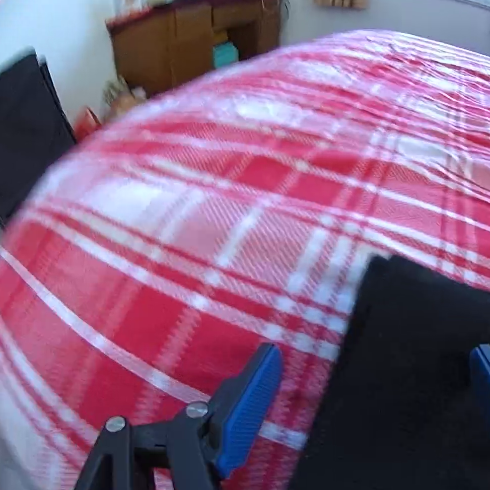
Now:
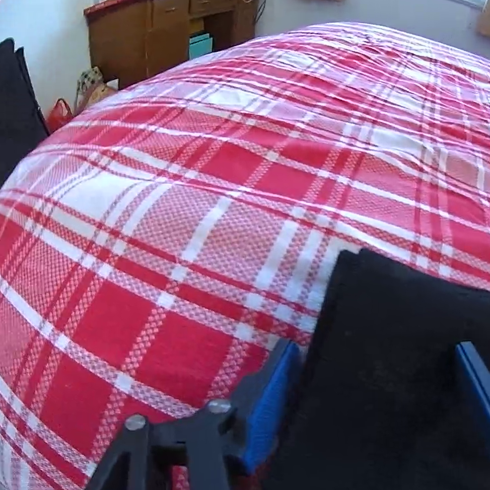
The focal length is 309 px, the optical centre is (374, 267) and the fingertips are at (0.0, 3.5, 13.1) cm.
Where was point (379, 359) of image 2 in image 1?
[402, 360]
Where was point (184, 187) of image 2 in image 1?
[217, 196]
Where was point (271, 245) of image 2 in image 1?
[302, 251]
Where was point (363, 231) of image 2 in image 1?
[391, 238]
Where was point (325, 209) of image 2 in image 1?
[353, 216]
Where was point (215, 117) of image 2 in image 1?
[245, 128]
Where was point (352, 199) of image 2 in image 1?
[380, 207]
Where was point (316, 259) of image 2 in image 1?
[345, 264]
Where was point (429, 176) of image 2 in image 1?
[454, 184]
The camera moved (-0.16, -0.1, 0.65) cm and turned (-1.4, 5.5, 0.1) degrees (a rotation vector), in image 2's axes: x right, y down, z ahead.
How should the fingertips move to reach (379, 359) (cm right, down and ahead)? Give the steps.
Match in image 1: (402, 360)
Lens distortion: small
Corrected for the turn = (402, 360) rotated by (1.4, -5.5, -0.1) degrees = (372, 351)
Disparity in y = 351 − 359 = -8 px, too small to triangulate
Estimated depth ≈ 10.8 cm
Right of the camera = (x − centre x) × depth / focal length = (379 − 374) × 10.8 / 309 = 0.2 cm
Down from the camera = (y − centre y) × depth / focal length = (359 − 267) × 10.8 / 309 = 3.2 cm
From the fingertips = (right, down, depth) − fingertips = (0.2, 3.2, 10.8) − (0.0, 3.5, 13.1) = (0.2, -0.3, -2.3) cm
Would closing now pinch that exact spot? yes
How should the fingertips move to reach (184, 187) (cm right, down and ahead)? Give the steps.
Match in image 1: (217, 196)
Lens distortion: too large to triangulate
Estimated depth ≈ 14.2 cm
Right of the camera ≈ -10.4 cm
Down from the camera ≈ -4.4 cm
From the fingertips = (right, down, depth) − fingertips = (-10.4, -4.4, 14.2) − (0.0, 3.5, 13.1) = (-10.4, -7.9, 1.1) cm
Would closing now pinch that exact spot? no
